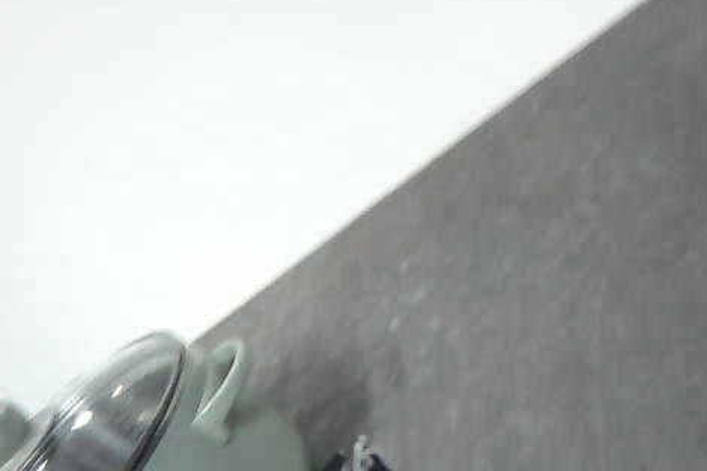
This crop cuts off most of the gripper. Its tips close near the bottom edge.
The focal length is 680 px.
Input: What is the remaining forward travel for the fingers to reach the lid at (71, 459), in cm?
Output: roughly 30.2 cm
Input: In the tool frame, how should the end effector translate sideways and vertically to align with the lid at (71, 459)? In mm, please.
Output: left by 203 mm; down by 183 mm
